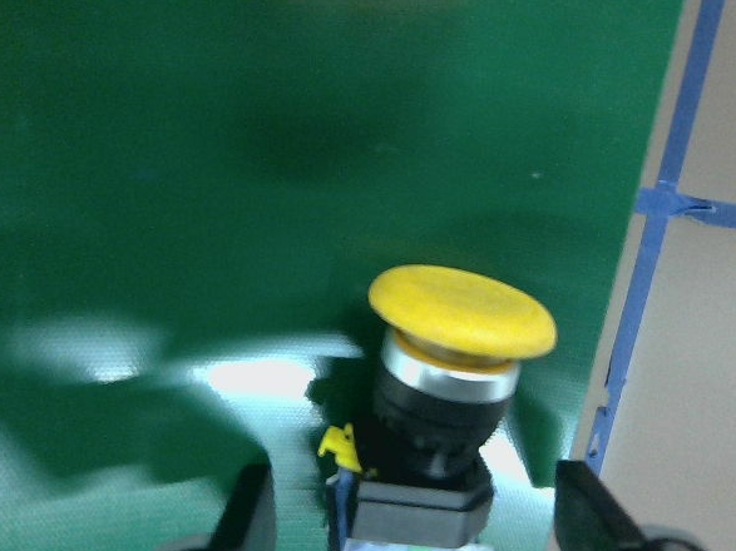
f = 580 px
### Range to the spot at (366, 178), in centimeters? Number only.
12.8

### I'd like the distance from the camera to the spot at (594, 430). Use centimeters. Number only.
25.4

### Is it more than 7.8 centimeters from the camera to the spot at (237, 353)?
Yes

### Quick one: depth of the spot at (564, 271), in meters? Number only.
0.142

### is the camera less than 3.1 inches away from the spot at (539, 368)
No

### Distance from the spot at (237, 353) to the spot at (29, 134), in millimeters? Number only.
60

